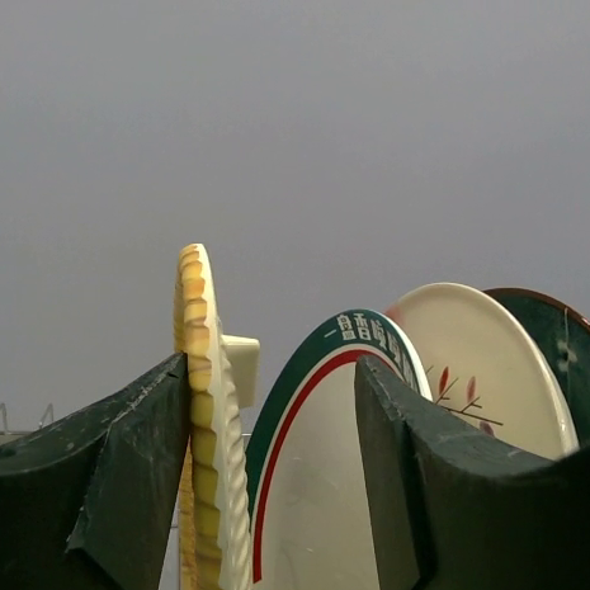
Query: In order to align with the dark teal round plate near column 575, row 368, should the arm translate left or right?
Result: right
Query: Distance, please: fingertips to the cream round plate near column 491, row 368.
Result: Around 11 centimetres, I'd say.
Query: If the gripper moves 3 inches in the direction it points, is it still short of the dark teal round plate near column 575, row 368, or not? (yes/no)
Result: no
